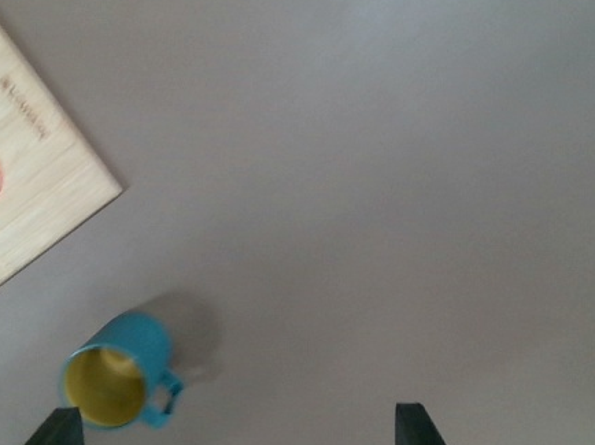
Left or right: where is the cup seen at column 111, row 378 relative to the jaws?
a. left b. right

a

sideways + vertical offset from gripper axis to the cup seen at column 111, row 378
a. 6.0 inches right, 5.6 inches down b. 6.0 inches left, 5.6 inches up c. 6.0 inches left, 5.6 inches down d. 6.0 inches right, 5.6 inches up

c

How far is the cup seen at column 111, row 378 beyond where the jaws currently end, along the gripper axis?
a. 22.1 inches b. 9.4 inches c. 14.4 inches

c

